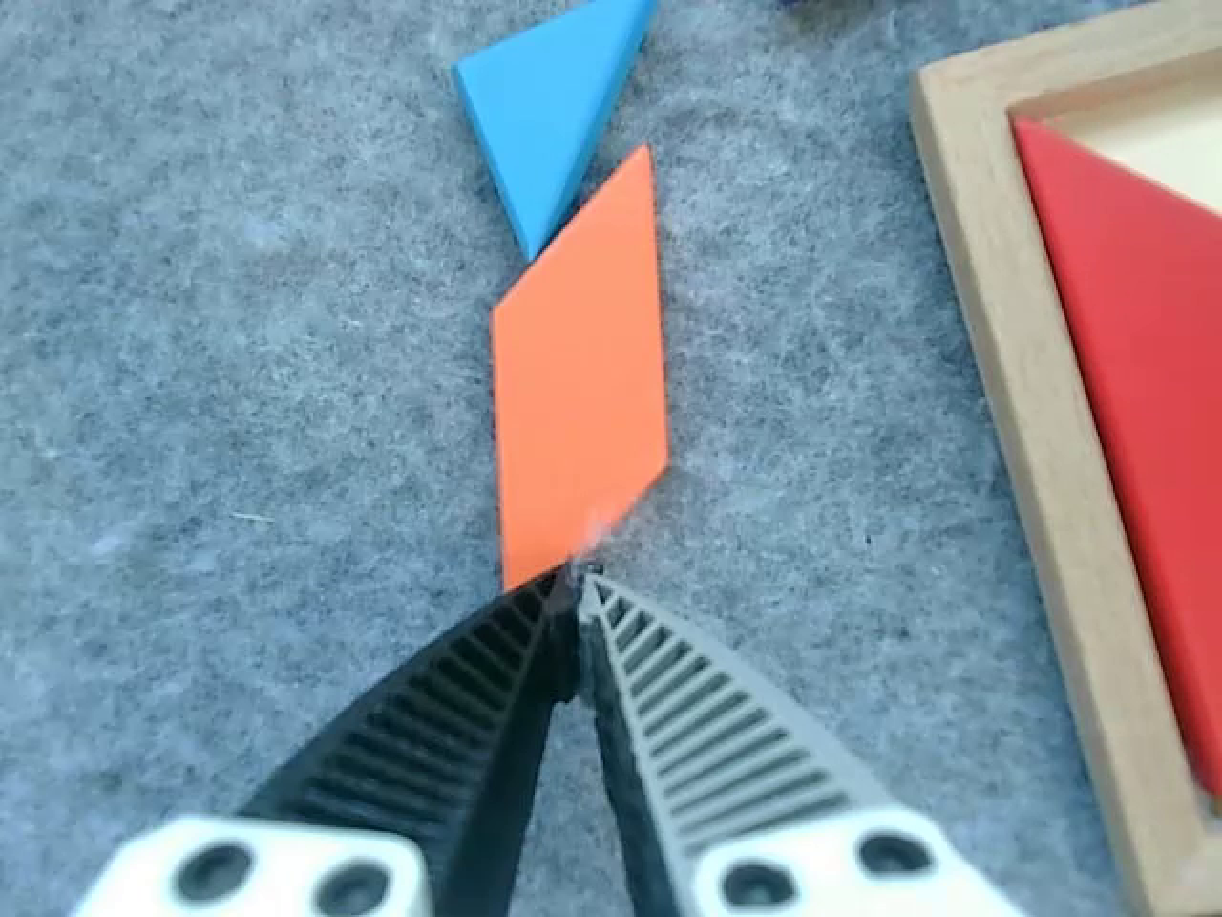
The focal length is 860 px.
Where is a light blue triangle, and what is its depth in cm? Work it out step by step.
Location: (554, 94)
Edge pixels: (450, 69), (601, 135)
Span in the image = sqrt((601 - 450)^2 + (135 - 69)^2) = 165 px
Physical span ≈ 2.5 cm
Distance from the camera = focal length * physical span / span in the image = 860 * 2.5 / 165 = 13.0 cm
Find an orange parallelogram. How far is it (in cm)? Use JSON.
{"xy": [579, 394], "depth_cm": 12.4}
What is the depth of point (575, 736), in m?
0.13
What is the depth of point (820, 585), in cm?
12.8
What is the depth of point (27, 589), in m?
0.14
